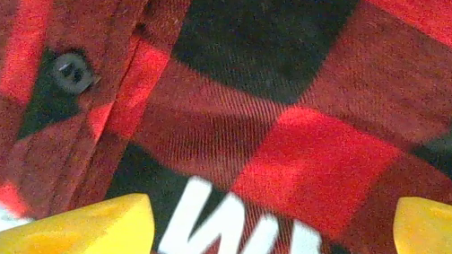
Q1. Which way should the end effector shift to line up with the plaid cloth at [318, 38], left or right?
A1. Right

Q2. What's the camera depth reading for the plaid cloth?
A2. 12.6cm

